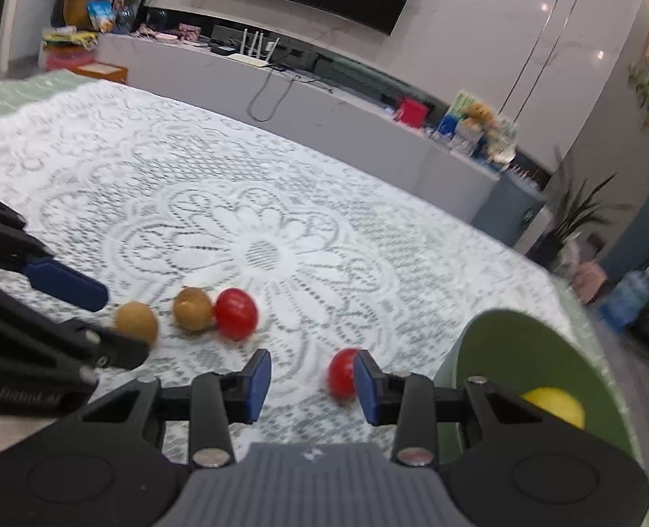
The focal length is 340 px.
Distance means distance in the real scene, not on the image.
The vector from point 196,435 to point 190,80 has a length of 1.9 m.
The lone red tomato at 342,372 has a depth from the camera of 0.2 m.
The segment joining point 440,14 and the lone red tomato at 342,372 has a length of 1.9 m.
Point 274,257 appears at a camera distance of 0.3 m.
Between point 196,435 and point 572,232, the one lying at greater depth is point 572,232.
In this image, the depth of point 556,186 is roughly 1.7 m.
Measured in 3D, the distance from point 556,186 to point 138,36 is 2.6 m.
